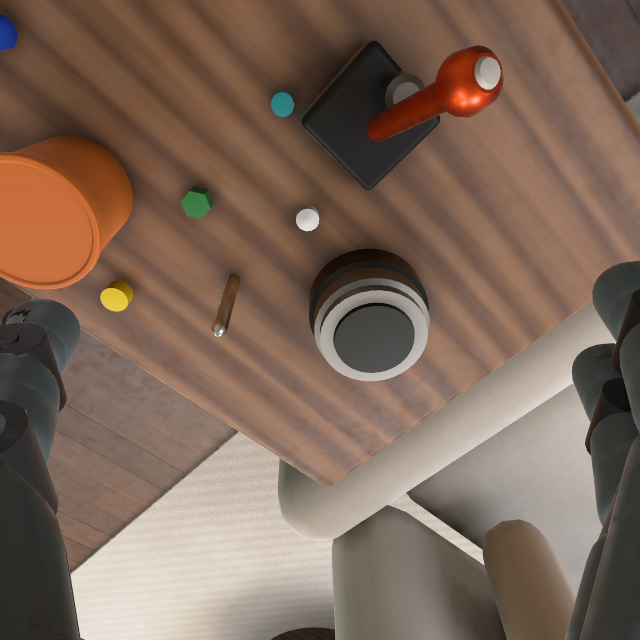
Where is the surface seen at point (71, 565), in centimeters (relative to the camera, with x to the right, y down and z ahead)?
(-110.1, 108.8, 214.6)

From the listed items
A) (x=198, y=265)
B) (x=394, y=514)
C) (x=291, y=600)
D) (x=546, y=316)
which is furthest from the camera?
(x=291, y=600)

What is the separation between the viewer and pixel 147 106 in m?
0.490

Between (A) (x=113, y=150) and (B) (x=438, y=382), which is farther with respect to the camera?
(B) (x=438, y=382)

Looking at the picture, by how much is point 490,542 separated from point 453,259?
2.185 ft

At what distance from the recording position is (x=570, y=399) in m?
0.979

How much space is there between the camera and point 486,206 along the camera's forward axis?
1.810 feet

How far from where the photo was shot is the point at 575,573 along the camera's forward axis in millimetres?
1272

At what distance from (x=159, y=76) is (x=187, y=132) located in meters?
0.056

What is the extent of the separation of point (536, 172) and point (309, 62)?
0.271 m

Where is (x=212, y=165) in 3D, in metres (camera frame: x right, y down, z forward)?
(-0.116, -0.166, 0.521)

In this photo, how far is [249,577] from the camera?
7.202 feet

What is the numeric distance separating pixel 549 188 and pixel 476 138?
106 mm

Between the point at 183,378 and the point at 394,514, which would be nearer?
the point at 183,378

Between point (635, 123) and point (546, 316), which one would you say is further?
point (546, 316)

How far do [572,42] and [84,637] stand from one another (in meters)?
3.044

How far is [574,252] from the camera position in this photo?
0.584 metres

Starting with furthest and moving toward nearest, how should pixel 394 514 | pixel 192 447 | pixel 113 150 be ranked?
pixel 192 447
pixel 394 514
pixel 113 150

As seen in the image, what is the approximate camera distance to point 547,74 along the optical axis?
1.587 feet

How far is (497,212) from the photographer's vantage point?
1.823 ft

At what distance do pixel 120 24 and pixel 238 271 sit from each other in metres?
0.270

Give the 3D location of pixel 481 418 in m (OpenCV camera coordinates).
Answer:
(0.267, 0.163, 0.800)

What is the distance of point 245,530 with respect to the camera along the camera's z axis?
202.5 cm
